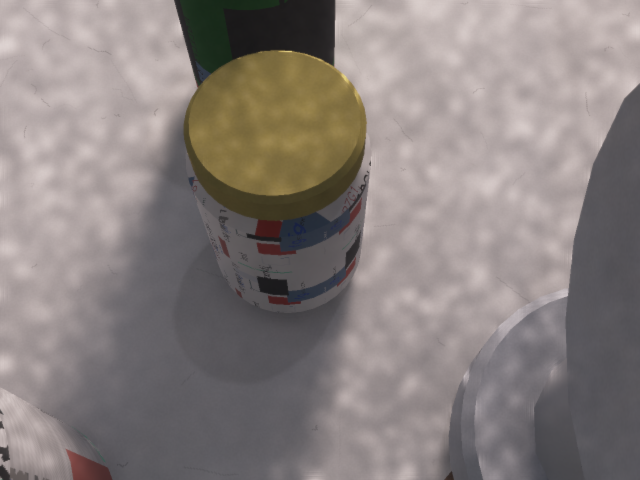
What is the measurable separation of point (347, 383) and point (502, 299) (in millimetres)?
77

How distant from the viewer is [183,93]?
35.2 cm

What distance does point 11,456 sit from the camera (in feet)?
0.590

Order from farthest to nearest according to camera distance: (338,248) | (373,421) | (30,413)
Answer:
1. (373,421)
2. (338,248)
3. (30,413)

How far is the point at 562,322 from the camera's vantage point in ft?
0.868

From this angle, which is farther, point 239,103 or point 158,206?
point 158,206

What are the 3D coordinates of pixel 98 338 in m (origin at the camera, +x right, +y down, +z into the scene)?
(-0.094, 0.042, 0.300)

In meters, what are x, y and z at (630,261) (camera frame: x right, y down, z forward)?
(0.061, 0.004, 0.139)

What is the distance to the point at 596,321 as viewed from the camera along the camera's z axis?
154 mm

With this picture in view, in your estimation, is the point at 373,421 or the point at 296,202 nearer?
the point at 296,202

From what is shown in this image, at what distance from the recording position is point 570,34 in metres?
0.366

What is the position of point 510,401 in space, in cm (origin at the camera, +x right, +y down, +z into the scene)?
(6.8, 5.8, 25.2)

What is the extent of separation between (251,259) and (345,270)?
0.160 feet

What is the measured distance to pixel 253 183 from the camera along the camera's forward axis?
0.703 feet

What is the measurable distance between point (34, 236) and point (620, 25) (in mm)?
310

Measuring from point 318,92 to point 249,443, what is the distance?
142mm

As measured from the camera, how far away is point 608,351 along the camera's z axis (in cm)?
14.6

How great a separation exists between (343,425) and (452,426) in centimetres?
4.3

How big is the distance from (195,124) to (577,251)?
12.1 centimetres

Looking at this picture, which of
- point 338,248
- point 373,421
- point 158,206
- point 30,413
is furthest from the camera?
point 158,206

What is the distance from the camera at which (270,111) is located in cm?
22.5

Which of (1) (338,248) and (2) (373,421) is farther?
(2) (373,421)

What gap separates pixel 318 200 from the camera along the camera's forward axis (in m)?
0.219
